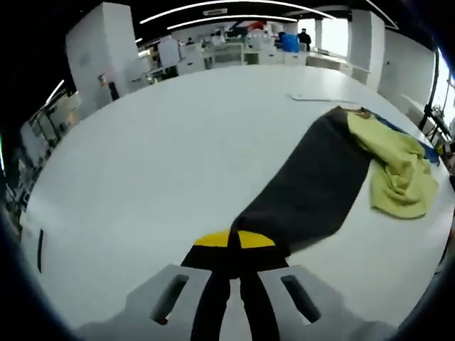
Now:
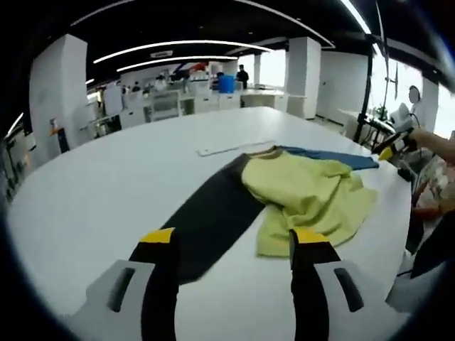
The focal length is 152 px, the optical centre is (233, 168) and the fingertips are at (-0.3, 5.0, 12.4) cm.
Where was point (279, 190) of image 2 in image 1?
[383, 147]
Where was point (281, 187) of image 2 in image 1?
[384, 146]
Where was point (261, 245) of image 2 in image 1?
[374, 197]
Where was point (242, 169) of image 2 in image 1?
[346, 119]
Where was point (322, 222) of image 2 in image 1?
[409, 191]
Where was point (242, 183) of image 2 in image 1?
[350, 132]
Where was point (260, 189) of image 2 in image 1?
[368, 142]
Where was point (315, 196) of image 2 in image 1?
[410, 162]
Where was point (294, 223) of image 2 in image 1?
[396, 183]
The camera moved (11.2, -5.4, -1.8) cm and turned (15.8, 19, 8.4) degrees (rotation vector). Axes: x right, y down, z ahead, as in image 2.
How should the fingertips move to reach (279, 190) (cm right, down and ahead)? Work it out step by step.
In image 1: (383, 147)
Lens distortion: too large to triangulate
Estimated depth ≈ 29.5 cm
Right of the camera ≈ 9.2 cm
Down from the camera ≈ 4.5 cm
From the fingertips = (right, down, depth) - fingertips = (9.2, 4.5, 29.5) - (-0.3, 5.0, 12.4) = (9.5, -0.5, 17.1) cm
Between the fingers? no
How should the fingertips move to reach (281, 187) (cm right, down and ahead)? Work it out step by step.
In image 1: (384, 146)
Lens distortion: too large to triangulate
Estimated depth ≈ 30.5 cm
Right of the camera ≈ 10.1 cm
Down from the camera ≈ 4.2 cm
From the fingertips = (right, down, depth) - fingertips = (10.1, 4.2, 30.5) - (-0.3, 5.0, 12.4) = (10.4, -0.8, 18.1) cm
Between the fingers? no
